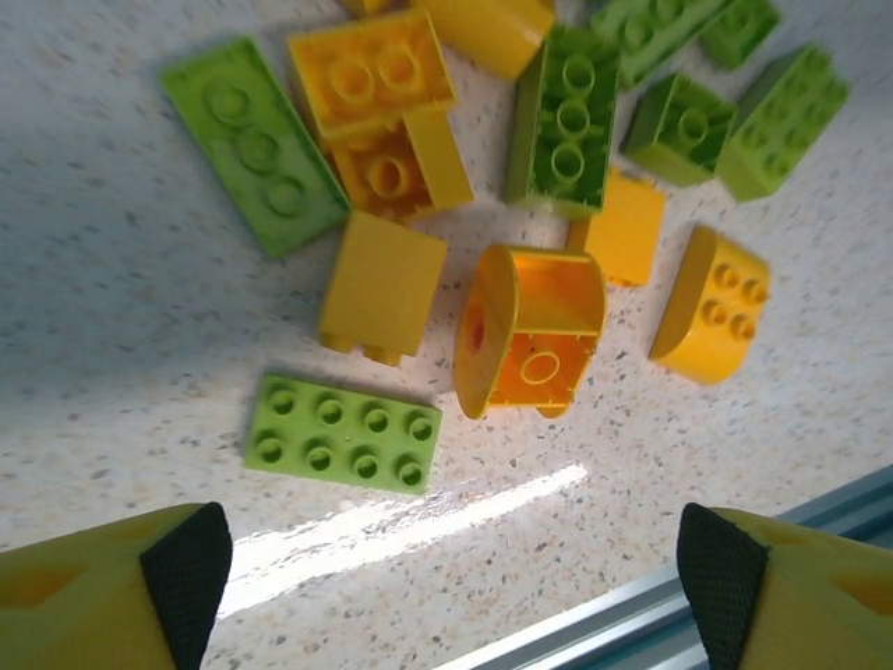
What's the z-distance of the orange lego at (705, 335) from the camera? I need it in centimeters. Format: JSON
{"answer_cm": 22}
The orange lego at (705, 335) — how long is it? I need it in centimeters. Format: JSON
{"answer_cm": 6}
